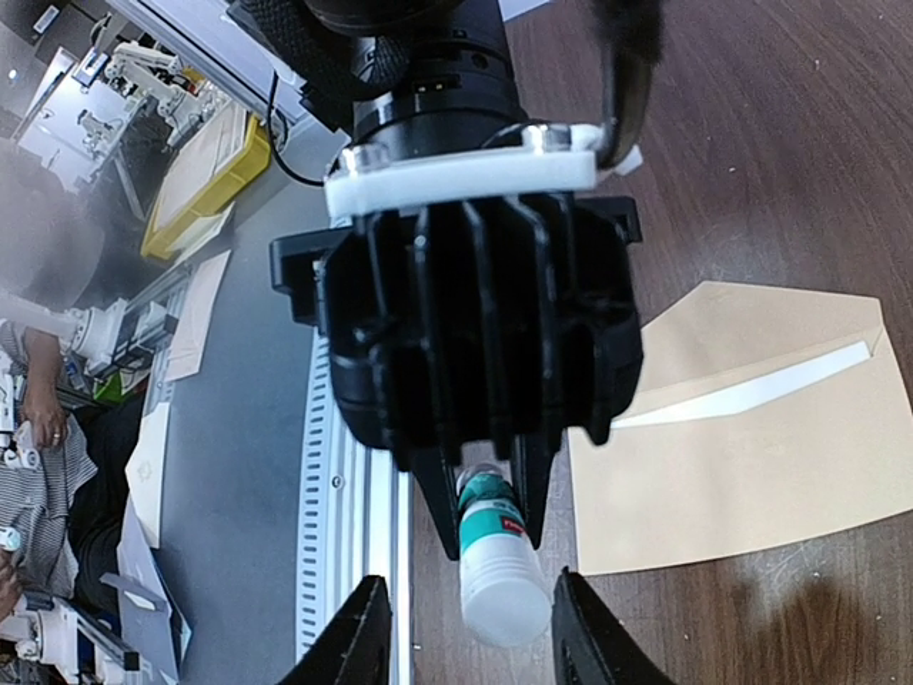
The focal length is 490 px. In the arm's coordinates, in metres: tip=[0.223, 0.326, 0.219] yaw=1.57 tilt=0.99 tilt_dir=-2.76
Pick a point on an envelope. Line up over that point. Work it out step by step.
Envelope: pixel (762, 435)
Spot straight below the gripper: (475, 598)
Offset right in the picture ≈ 0.080 m
Offset up in the picture ≈ 0.064 m
Picture right, in the arm's axes = (cos(yaw), sin(yaw)) = (cos(1.57), sin(1.57)) = (0.001, 1.000)
Picture up, in the arm's axes = (-sin(yaw), cos(yaw)) = (-1.000, 0.001)
Move = offset right × picture right + offset up × picture up = 0.080 × (0.001, 1.000) + 0.064 × (-1.000, 0.001) = (-0.064, 0.080) m
Target = tip + move = (0.223, 0.326) + (-0.064, 0.080) = (0.159, 0.406) m
Distance to move = √((-0.064)² + 0.080²) = 0.102 m
Lined up before the move (within 0.02 m)? 0.102 ≥ 0.02, so no
